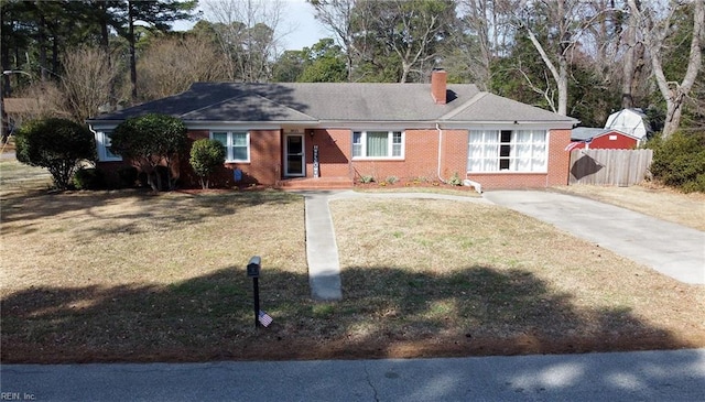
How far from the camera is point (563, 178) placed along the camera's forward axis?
68.5ft

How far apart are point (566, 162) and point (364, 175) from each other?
8.52 m

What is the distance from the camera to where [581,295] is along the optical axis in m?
7.43

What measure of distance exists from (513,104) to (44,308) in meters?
19.3

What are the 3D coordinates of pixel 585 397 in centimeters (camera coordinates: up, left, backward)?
(-180, -213, -454)

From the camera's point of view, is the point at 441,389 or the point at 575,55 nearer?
the point at 441,389

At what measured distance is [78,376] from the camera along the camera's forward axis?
4.89 m

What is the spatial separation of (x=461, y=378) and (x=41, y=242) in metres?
9.37

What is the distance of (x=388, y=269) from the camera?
8.72 m

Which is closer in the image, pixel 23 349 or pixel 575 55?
pixel 23 349

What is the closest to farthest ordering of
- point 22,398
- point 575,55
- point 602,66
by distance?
point 22,398
point 602,66
point 575,55

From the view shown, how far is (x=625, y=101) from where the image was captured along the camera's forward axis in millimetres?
33938

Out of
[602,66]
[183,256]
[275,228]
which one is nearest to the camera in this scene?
[183,256]

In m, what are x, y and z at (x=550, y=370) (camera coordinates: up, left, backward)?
(-1.74, -2.03, -5.08)

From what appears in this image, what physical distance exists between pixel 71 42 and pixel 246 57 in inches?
584

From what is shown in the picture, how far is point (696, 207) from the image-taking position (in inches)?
636

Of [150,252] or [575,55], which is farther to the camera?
[575,55]

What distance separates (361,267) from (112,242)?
17.5 ft

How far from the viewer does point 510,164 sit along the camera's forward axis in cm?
2073

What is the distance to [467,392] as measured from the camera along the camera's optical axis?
15.1 feet

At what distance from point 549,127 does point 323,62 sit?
2912cm

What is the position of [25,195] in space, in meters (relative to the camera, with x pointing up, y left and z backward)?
(0.19, 11.14, -16.92)

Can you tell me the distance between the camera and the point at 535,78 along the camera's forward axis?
1423 inches
